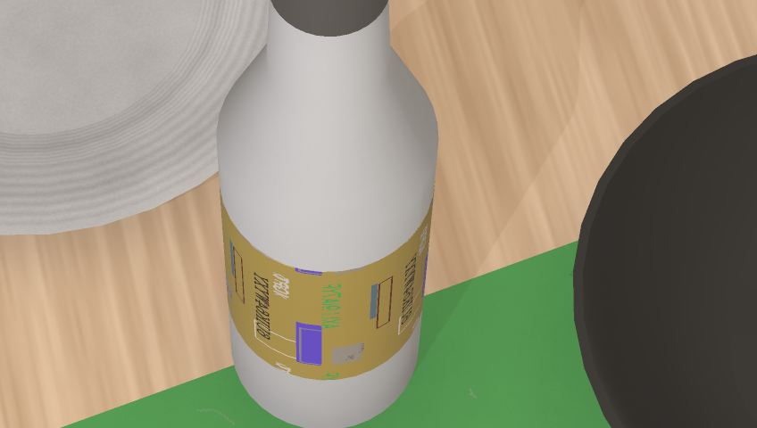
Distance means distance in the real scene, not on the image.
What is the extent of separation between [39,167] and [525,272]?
162 mm

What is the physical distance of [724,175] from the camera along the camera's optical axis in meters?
0.793

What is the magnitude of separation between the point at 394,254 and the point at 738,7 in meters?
0.226

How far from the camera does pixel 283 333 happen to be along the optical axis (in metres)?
0.709

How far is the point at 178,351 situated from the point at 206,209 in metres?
0.051

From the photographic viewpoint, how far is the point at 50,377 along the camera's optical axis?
0.775 metres

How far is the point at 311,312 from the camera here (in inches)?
27.18

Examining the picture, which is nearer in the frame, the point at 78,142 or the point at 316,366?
the point at 316,366

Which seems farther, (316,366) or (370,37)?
(316,366)

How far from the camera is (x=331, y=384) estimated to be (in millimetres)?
737

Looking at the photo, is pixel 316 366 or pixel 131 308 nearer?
pixel 316 366

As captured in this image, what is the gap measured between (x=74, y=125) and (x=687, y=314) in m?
0.211

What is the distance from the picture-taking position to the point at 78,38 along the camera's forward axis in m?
0.827

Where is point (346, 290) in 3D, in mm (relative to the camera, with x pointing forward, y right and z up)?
(678, -9, -21)

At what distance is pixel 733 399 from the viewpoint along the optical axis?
30.40 inches

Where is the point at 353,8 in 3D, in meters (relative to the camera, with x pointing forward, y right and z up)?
(0.576, -0.006, 0.048)

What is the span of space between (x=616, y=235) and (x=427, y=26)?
116mm

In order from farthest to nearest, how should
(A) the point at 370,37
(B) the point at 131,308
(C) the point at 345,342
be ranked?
(B) the point at 131,308 → (C) the point at 345,342 → (A) the point at 370,37

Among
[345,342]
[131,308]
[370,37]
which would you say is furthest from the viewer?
[131,308]

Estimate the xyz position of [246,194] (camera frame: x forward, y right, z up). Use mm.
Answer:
(648, -35, 5)

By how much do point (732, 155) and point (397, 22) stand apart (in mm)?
126

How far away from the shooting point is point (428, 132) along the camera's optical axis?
2.136 ft

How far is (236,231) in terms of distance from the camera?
674mm
